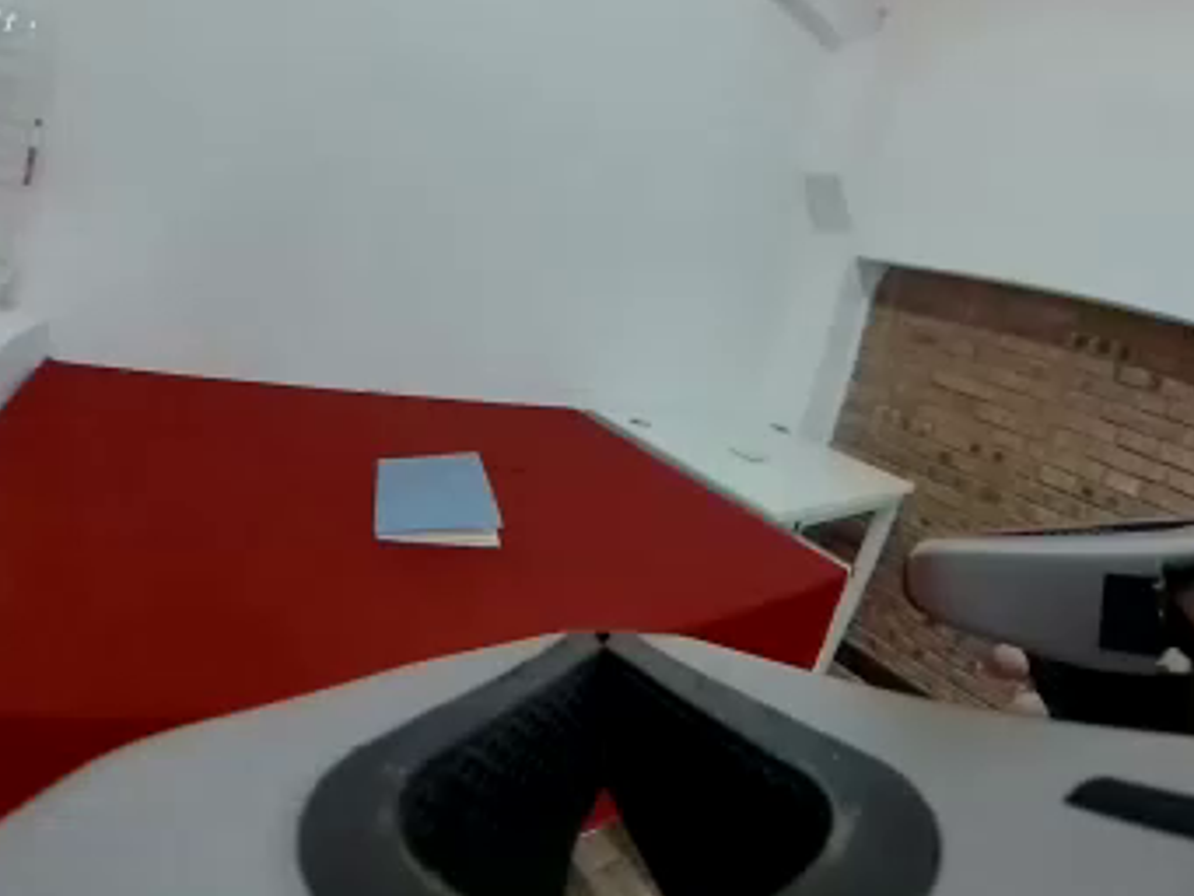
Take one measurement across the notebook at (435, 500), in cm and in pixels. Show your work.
Physical span ~ 15.4 cm
Edge pixels: (376, 500), (495, 500)
Apparent span = 495 - 376 = 119 px
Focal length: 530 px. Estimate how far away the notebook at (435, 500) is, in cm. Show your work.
Distance from the camera = focal length * physical span / apparent span = 530 * 15.4 / 119 = 68.6 cm
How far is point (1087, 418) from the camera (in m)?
1.267
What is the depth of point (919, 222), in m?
1.591
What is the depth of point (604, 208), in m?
1.296
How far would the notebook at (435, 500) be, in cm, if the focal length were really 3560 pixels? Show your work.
Distance from the camera = focal length * physical span / apparent span = 3560 * 15.4 / 119 = 460.7 cm
